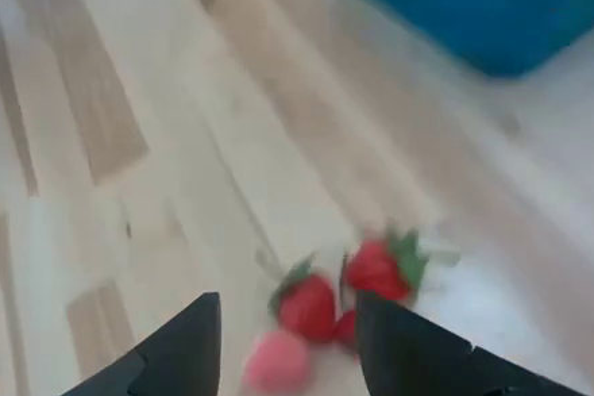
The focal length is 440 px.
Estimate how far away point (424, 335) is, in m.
0.078
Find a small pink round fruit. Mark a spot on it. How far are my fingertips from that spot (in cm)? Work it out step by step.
Where the fingertips would meet: pixel (289, 307), depth ≈ 10.9 cm
Small pink round fruit: pixel (277, 376), depth ≈ 19.5 cm
Forward = object depth - fingertip depth = 19.5 - 10.9 = 8.6 cm
Right of the fingertips ≈ 0.3 cm
Down from the fingertips ≈ 4.5 cm
Distance = sqrt(forward^2 + right^2 + down^2) = sqrt(8.6^2 + 0.3^2 + 4.5^2) = 9.7 cm
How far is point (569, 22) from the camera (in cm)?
22.1
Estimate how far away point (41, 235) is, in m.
0.308
